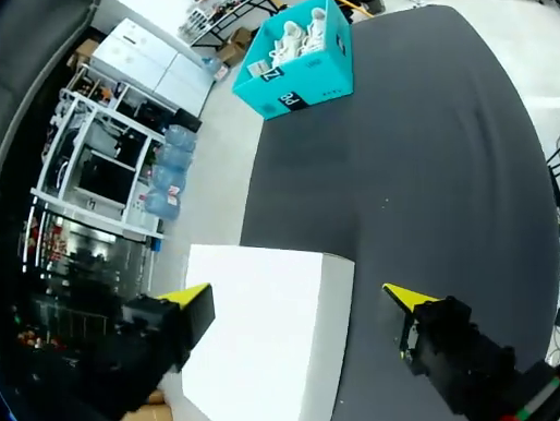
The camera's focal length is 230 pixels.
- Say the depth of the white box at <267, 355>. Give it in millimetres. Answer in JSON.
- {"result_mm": 281}
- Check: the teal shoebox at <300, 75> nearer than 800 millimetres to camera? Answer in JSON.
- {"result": true}
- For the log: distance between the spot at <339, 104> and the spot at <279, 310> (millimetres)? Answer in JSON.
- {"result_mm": 483}
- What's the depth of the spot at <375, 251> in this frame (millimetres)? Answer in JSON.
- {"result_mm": 372}
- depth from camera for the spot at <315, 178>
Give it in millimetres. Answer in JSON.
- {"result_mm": 496}
